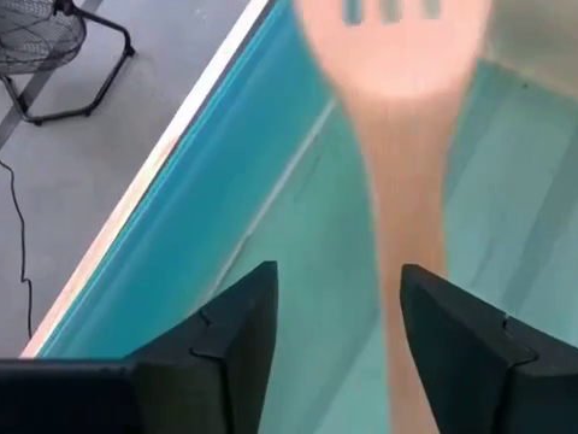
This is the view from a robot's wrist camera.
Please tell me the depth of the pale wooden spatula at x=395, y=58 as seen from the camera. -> approx. 11.6 cm
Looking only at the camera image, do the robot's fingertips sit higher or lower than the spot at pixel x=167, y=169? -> lower
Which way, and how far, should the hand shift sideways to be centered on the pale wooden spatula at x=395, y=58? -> 1.7 cm right
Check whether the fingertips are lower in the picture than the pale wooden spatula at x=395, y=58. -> yes
